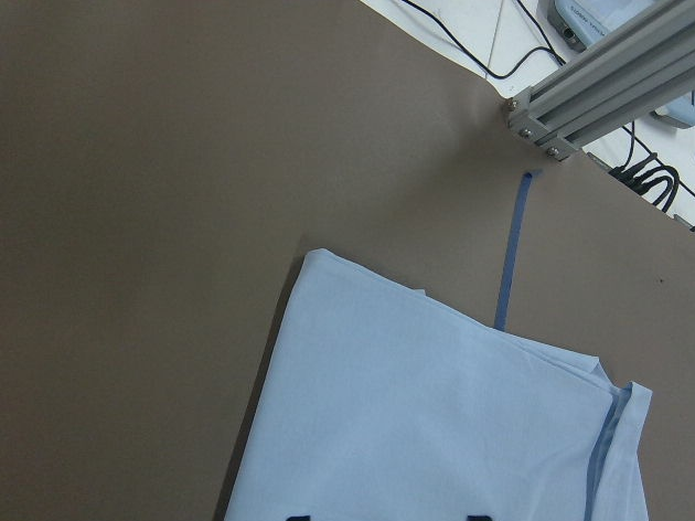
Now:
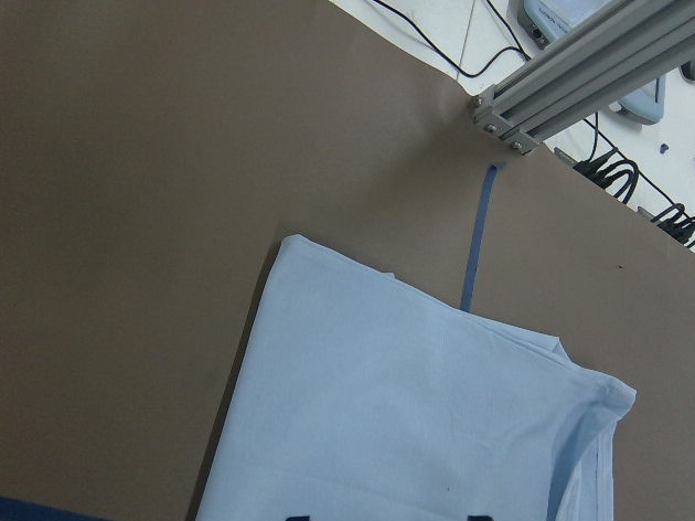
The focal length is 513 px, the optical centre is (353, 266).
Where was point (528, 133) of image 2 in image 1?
[567, 138]
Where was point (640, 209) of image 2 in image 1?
[676, 216]
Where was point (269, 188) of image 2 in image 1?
[292, 198]
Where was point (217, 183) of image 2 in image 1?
[237, 193]
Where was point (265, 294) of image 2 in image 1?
[287, 313]
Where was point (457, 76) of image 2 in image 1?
[486, 77]
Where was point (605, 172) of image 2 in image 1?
[641, 179]
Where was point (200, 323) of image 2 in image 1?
[217, 346]
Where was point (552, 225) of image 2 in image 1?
[590, 236]
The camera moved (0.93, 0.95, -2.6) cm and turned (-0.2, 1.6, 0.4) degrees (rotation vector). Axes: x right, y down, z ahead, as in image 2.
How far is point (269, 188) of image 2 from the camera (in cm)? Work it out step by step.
Same point in image 1: (292, 198)
Lens distortion: small
With the camera's turn undone = (292, 198) rotated by (0.2, -1.6, -0.4) degrees = (277, 196)
Parallax in x = 277 - 269 = 8 px, too small to triangulate
Depth: about 35.5 cm
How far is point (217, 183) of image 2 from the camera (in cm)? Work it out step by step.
Same point in image 1: (237, 193)
Lens distortion: small
With the camera's turn undone = (237, 193) rotated by (0.2, -1.6, -0.4) degrees = (221, 192)
Parallax in y = 192 - 183 = 9 px, too small to triangulate
Depth: about 33.7 cm
